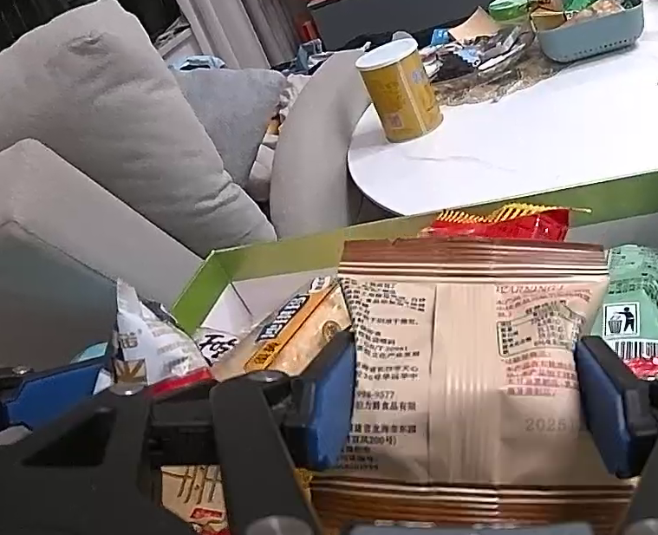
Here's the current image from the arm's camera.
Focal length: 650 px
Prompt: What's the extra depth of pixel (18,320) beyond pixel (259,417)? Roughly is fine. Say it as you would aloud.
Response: Forty-five centimetres

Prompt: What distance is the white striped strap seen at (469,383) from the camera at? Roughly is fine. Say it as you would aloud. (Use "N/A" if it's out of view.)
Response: N/A

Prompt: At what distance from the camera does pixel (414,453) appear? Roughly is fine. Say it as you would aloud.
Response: Thirteen centimetres

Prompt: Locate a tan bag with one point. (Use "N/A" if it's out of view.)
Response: (475,355)

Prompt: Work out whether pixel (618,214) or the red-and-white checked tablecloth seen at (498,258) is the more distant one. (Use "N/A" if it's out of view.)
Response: N/A

